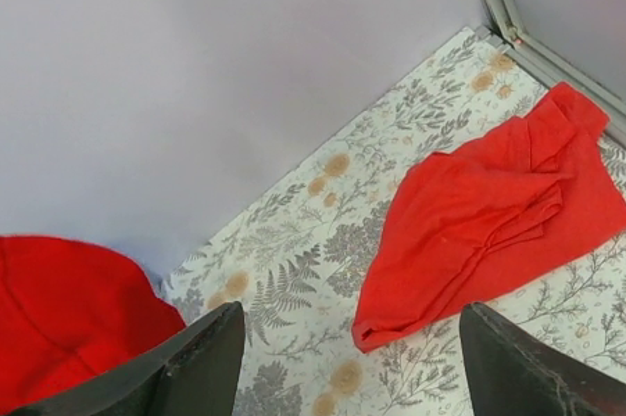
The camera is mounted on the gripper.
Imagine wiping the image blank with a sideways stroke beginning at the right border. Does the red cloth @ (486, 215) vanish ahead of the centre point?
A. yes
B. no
A
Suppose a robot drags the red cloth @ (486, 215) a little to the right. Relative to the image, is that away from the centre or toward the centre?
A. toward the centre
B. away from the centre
B
